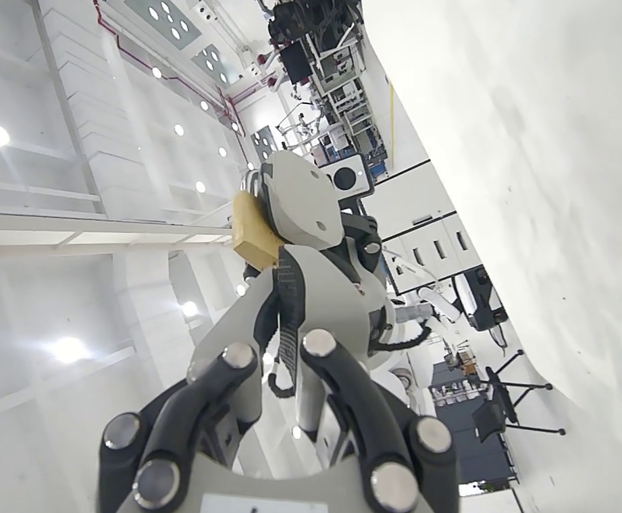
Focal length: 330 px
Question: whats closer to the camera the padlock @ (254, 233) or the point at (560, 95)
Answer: padlock @ (254, 233)

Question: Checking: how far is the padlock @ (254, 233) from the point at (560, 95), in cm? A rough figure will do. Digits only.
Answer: 20

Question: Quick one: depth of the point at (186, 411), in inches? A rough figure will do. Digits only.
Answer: 3

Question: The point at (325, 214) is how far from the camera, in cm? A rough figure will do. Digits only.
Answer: 21

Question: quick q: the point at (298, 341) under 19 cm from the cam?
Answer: yes

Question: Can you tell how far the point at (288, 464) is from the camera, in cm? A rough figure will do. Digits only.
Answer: 479

